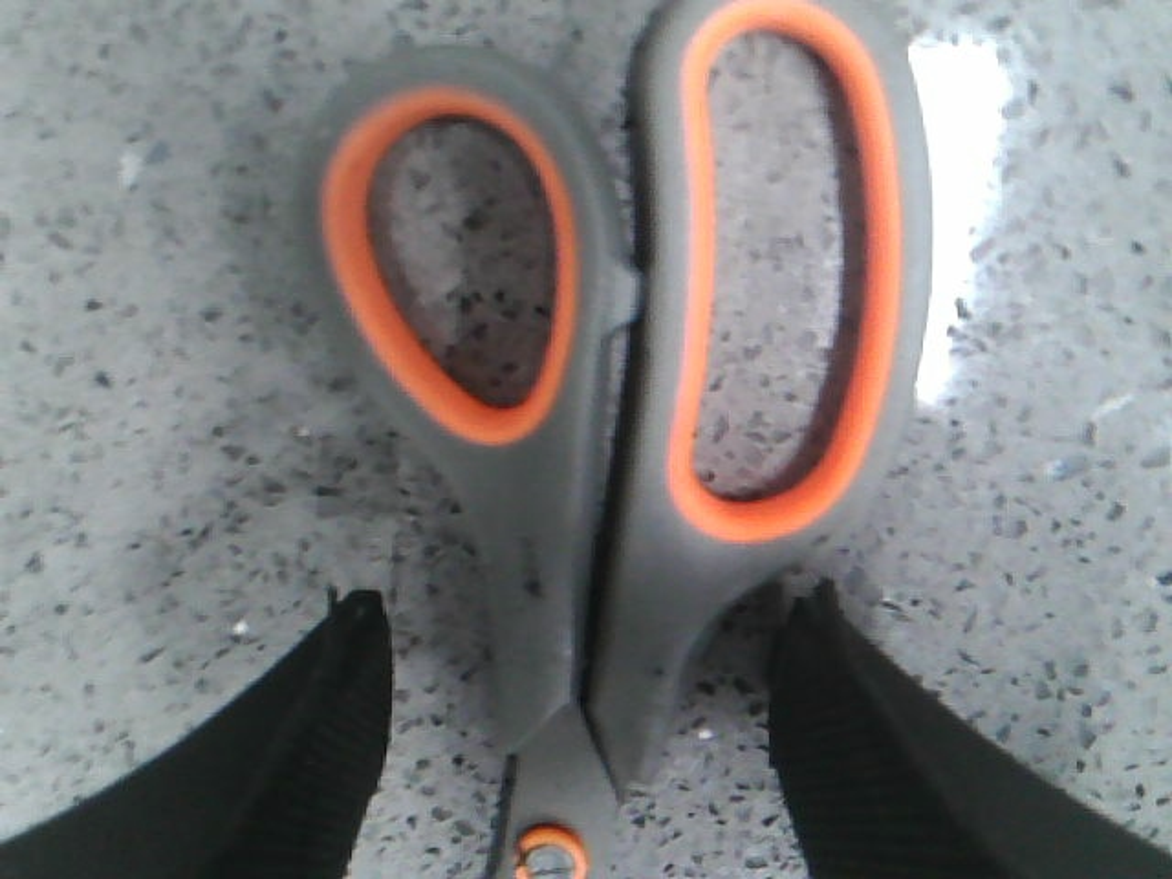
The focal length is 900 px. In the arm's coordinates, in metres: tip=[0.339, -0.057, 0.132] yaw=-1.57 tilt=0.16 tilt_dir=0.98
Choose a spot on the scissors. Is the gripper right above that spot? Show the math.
Scissors: pixel (616, 563)
Going straight down, the gripper lands at: (588, 640)
Offset right in the image ≈ 0.003 m
Offset up in the image ≈ 0.011 m
Image right, in the arm's axes = (cos(yaw), sin(yaw)) = (cos(-1.57), sin(-1.57)) = (0.001, -1.000)
Image up, in the arm's axes = (-sin(yaw), cos(yaw)) = (1.000, 0.001)
Move = offset right × image right + offset up × image up = 0.003 × (0.001, -1.000) + 0.011 × (1.000, 0.001) = (0.011, -0.003) m
Target = tip + move = (0.339, -0.057) + (0.011, -0.003) = (0.350, -0.060) m
Length of the move = √(0.011² + (-0.003)²) = 0.011 m
Lined up (within 0.02 m)? 0.011 < 0.02, so yes
